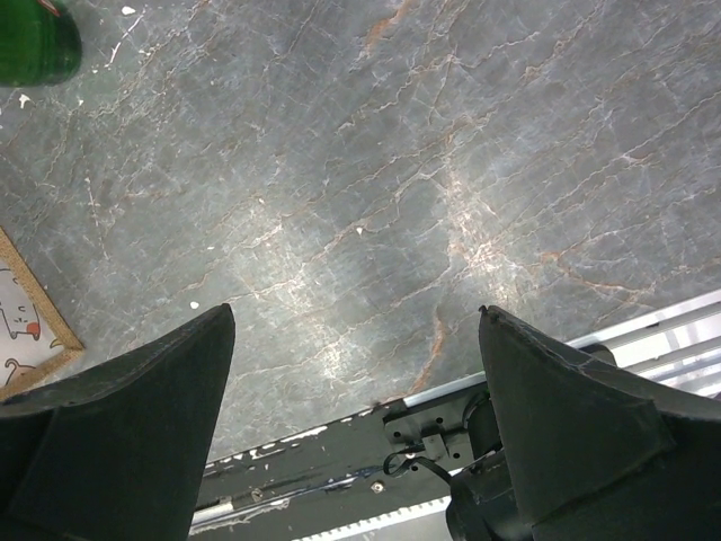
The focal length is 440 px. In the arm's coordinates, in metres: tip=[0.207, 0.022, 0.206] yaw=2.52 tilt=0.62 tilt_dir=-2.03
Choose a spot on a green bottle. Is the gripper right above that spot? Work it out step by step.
Green bottle: pixel (41, 47)
Going straight down, the gripper lands at: (385, 222)
Offset right in the image ≈ -0.222 m
Offset up in the image ≈ 0.119 m
Image right, in the arm's axes = (cos(yaw), sin(yaw)) = (cos(2.52), sin(2.52)) = (-0.813, 0.582)
Image up, in the arm's axes = (-sin(yaw), cos(yaw)) = (-0.582, -0.813)
Move = offset right · image right + offset up · image up = -0.222 · (-0.813, 0.582) + 0.119 · (-0.582, -0.813) = (0.111, -0.226) m
Goal = tip + move = (0.207, 0.022) + (0.111, -0.226) = (0.318, -0.204) m
Distance to move = √(0.111² + (-0.226)²) = 0.252 m
Lined up (within 0.02 m)? 0.252 ≥ 0.02, so no
